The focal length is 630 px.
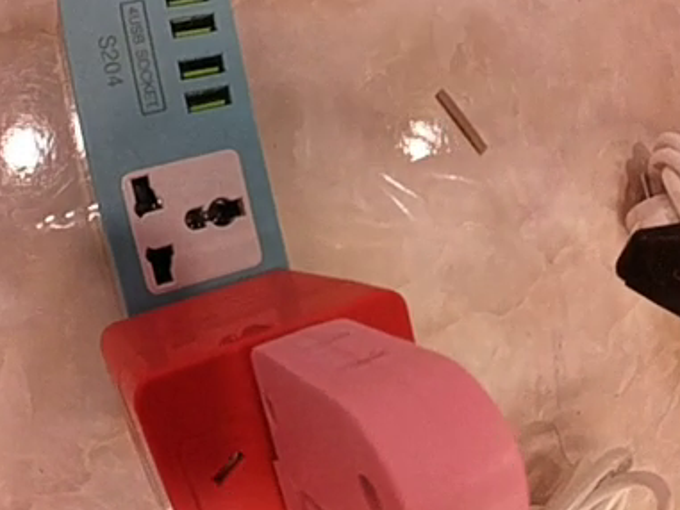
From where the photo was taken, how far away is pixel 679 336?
0.308 meters

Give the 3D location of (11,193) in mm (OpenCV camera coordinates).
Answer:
(-101, -19, 176)

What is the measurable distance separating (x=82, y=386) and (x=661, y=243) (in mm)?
171

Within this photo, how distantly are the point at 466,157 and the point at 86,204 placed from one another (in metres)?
0.142

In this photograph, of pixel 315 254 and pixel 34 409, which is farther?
pixel 315 254

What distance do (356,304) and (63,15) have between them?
0.111 meters

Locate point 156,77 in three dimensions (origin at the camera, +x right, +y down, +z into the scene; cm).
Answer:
(-5.0, -4.8, 16.3)

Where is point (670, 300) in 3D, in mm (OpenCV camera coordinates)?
(84, 11, 146)

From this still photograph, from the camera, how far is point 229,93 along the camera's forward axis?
0.564 feet

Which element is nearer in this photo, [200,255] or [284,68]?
[200,255]

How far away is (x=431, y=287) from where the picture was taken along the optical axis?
0.238 metres

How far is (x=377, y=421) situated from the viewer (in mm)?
72

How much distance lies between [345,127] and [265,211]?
0.192 feet

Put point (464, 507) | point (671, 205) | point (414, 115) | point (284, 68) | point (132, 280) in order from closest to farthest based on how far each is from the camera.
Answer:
point (464, 507), point (132, 280), point (284, 68), point (414, 115), point (671, 205)

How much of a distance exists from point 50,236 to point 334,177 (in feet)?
0.321

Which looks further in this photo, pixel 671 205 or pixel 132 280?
pixel 671 205

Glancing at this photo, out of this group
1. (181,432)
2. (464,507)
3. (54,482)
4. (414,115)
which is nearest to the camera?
(464,507)

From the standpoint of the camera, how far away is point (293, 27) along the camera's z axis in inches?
8.29

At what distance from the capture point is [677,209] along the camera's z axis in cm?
25.3

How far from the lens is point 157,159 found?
0.539ft

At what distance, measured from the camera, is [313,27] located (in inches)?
8.42

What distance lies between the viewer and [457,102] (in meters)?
0.240

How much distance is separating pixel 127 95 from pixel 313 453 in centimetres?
11.4
